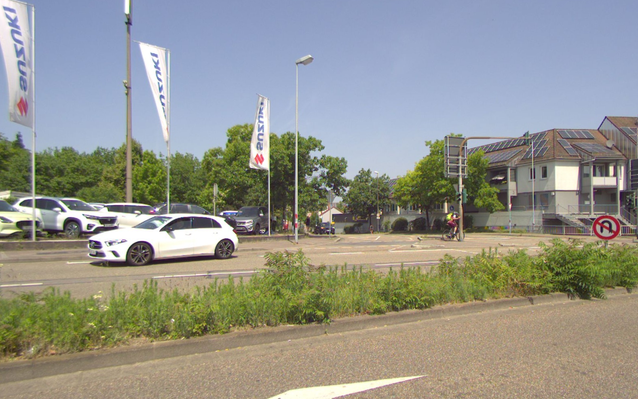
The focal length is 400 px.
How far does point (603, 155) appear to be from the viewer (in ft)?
135

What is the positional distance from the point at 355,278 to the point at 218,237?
7276 mm

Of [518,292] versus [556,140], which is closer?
[518,292]

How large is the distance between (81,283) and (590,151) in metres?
47.2

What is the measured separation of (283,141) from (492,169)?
103 ft

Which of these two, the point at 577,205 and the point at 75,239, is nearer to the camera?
the point at 75,239

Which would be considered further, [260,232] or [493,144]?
[493,144]

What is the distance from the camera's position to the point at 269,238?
22338 millimetres

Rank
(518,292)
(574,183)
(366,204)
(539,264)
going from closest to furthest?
1. (518,292)
2. (539,264)
3. (574,183)
4. (366,204)

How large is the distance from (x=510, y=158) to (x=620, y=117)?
1307cm

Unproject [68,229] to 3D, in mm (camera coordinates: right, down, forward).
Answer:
(-9585, 1126, 15627)

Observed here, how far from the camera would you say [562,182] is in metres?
42.1

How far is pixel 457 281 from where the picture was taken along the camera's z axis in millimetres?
6632

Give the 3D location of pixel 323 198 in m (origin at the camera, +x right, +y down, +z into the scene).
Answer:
(0.38, -0.08, 29.95)

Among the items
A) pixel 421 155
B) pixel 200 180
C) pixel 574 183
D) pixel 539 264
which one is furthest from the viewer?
pixel 200 180

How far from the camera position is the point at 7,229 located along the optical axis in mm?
13969

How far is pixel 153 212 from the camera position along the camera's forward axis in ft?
60.1

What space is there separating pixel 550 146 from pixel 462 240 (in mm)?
28921

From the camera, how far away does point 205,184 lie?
2865 inches

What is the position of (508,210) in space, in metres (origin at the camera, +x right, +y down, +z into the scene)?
(22.21, 1.29, 45.80)

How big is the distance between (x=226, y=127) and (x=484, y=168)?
38.9 meters

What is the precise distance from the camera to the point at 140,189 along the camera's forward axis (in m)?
39.3

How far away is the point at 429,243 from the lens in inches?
739
